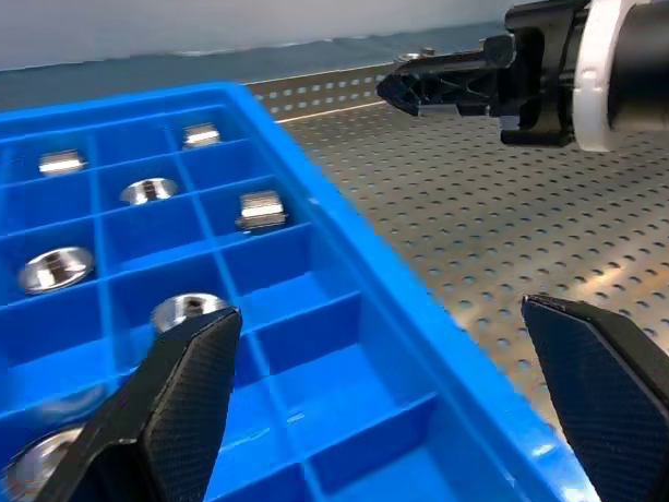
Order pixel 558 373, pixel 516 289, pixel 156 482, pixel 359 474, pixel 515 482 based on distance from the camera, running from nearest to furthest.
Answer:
1. pixel 156 482
2. pixel 558 373
3. pixel 515 482
4. pixel 359 474
5. pixel 516 289

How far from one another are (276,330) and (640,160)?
418 mm

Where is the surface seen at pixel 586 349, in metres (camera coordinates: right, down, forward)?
(0.046, 0.018, 0.078)

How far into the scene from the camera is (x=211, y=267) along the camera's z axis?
209 mm

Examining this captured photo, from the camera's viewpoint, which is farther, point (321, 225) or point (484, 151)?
point (484, 151)

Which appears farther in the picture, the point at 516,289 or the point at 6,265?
the point at 516,289

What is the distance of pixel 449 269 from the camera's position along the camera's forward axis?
0.29 metres

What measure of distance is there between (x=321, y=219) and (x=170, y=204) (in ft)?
0.29

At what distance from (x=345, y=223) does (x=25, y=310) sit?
14.3cm

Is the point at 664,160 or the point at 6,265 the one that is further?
the point at 664,160

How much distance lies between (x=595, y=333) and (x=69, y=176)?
0.27 metres

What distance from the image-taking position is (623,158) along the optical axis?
0.42 m

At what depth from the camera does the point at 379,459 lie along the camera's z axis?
6.35 inches

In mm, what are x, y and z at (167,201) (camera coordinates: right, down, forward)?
(-91, -27, 236)

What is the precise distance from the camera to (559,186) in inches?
14.79

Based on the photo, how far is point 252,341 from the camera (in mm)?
176

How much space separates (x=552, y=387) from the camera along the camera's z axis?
0.300 ft

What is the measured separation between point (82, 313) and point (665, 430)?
21.1cm

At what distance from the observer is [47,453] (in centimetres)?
14.8

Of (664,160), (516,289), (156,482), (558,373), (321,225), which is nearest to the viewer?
(156,482)

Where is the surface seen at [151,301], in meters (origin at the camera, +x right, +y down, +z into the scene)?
(-0.087, 0.024, 0.205)

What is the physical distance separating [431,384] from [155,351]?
0.10 m

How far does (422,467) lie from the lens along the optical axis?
0.540 ft
